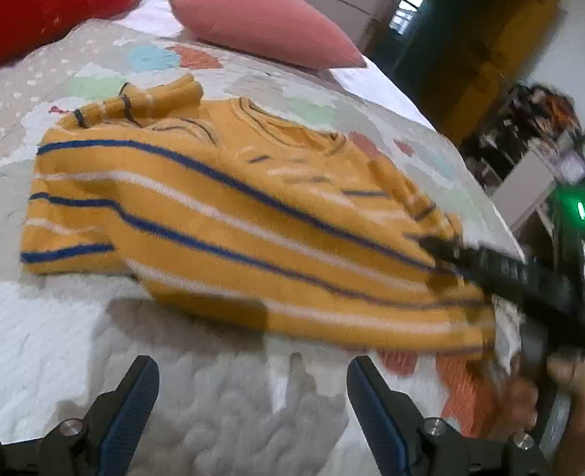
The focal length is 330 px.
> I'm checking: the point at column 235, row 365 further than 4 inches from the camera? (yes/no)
Yes.
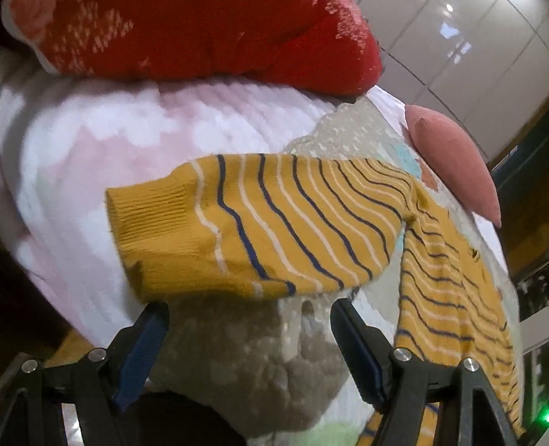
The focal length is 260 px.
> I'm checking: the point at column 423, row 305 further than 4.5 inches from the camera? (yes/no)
Yes.
